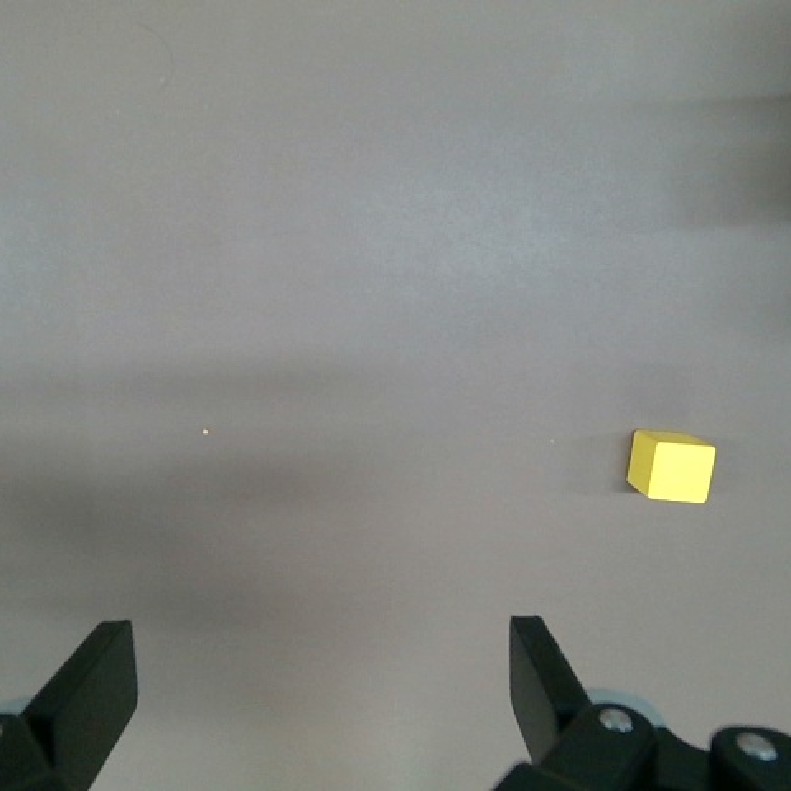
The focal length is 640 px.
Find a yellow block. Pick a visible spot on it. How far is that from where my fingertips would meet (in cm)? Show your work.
Where the fingertips would meet: at (323, 630), depth ≈ 16.4 cm
Yellow block: at (669, 465), depth ≈ 52.4 cm
Ahead = object depth - fingertip depth = 52.4 - 16.4 = 36.0 cm
Right of the fingertips ≈ 26.2 cm
Down from the fingertips ≈ -0.4 cm
Distance = √(ahead² + right² + down²) = √(36.0² + 26.2² + (-0.4)²) = 44.5 cm
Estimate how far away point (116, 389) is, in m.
0.576
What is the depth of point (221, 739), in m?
0.633
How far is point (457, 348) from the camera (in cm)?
56.3
